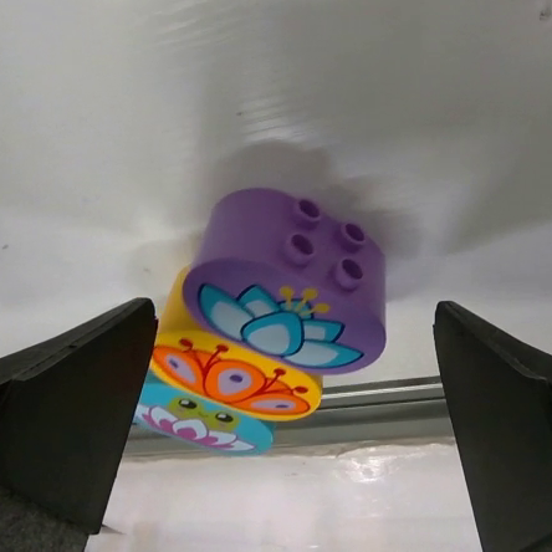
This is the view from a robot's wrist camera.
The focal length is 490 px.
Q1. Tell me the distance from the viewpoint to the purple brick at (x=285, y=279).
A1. Seen from the camera, the purple brick at (x=285, y=279) lies at a depth of 5.0 inches.

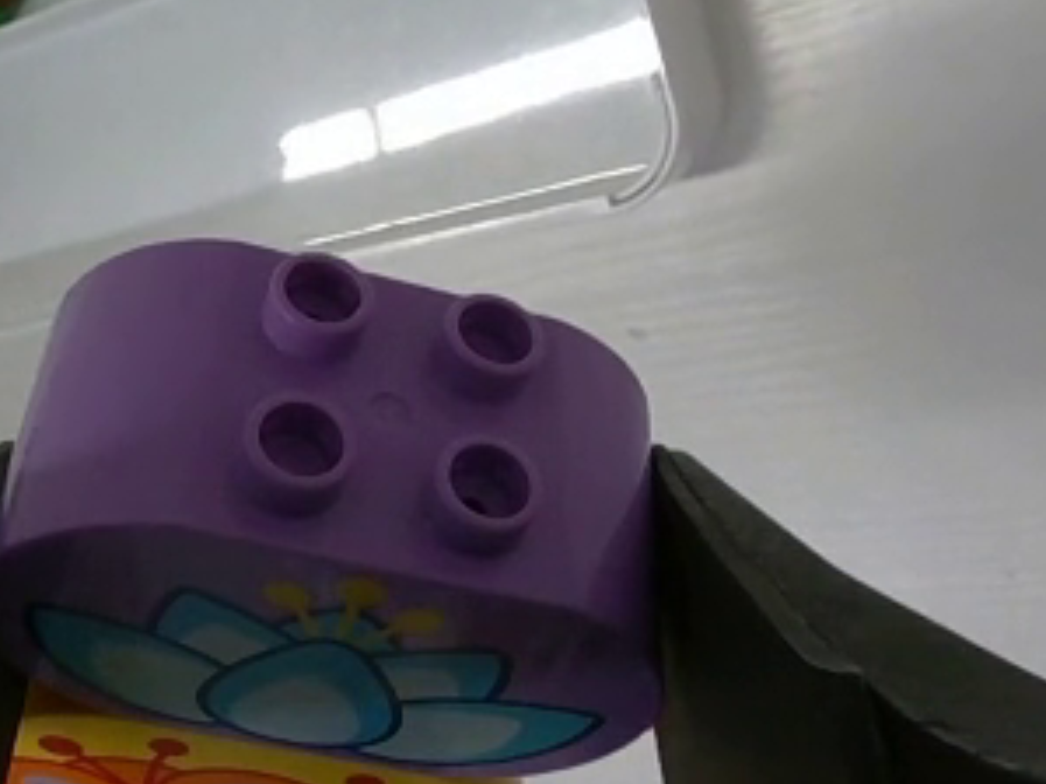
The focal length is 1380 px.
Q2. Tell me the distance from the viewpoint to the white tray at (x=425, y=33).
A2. Seen from the camera, the white tray at (x=425, y=33) lies at a depth of 13.6 inches.

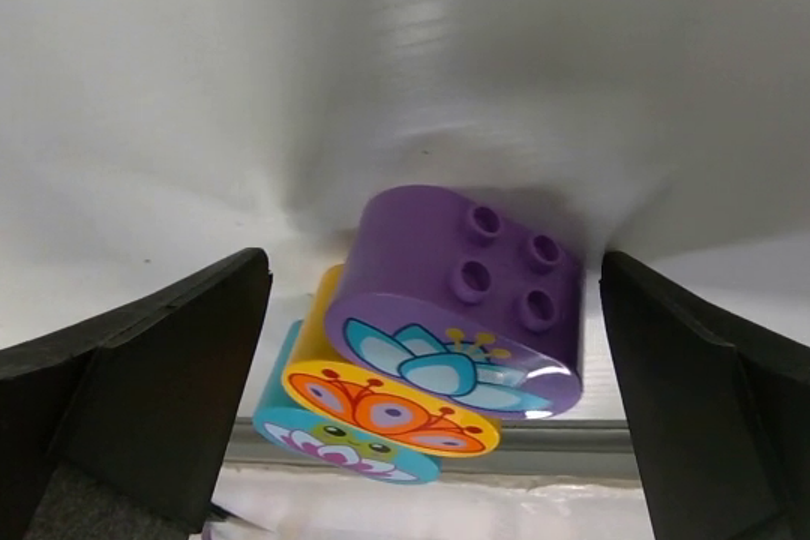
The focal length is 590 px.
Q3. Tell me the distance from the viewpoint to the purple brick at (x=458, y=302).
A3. Seen from the camera, the purple brick at (x=458, y=302) lies at a depth of 4.7 inches.

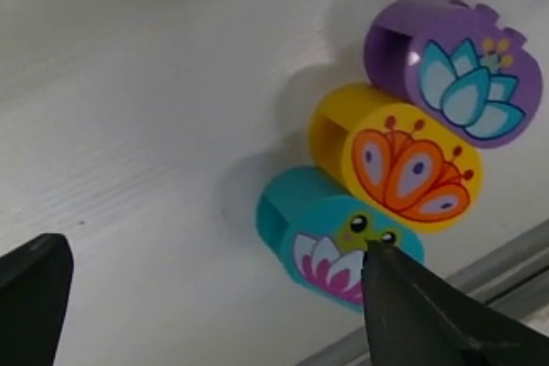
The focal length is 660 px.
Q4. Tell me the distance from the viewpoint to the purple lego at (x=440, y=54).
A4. Seen from the camera, the purple lego at (x=440, y=54) lies at a depth of 8.9 inches.

